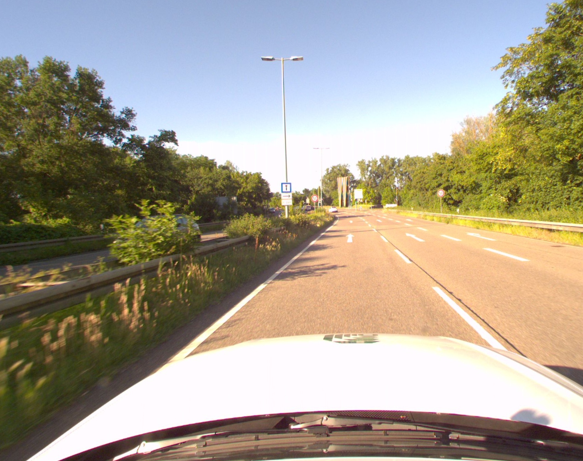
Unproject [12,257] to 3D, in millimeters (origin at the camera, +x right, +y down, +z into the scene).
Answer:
(-10443, 943, 14875)

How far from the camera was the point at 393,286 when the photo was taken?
642 centimetres

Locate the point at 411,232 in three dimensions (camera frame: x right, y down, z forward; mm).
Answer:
(7422, 135, 19557)

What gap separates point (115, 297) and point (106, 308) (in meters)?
0.78

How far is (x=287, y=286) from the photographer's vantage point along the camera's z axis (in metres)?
6.89

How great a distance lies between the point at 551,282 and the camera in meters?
5.98

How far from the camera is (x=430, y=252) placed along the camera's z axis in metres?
10.7

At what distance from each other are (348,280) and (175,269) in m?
3.36

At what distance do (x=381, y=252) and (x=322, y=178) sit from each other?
38046 mm

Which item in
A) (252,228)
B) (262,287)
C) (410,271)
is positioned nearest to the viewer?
(262,287)

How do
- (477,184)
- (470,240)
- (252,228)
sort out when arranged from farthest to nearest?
(477,184)
(470,240)
(252,228)

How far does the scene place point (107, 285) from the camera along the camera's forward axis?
5.09 meters

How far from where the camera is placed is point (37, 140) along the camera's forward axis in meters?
37.4

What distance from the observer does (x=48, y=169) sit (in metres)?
36.1

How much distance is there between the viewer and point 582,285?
18.4 ft

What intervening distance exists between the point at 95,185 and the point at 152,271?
33.4 metres

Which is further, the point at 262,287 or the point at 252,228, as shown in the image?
the point at 252,228

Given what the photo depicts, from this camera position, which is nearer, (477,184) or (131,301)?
(131,301)

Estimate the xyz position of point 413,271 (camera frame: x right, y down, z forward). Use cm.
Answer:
(295, 98, 774)

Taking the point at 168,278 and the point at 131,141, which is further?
the point at 131,141

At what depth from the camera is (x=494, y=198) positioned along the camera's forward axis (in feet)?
85.6

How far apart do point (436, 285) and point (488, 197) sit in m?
25.7

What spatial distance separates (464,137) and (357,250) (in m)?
54.5
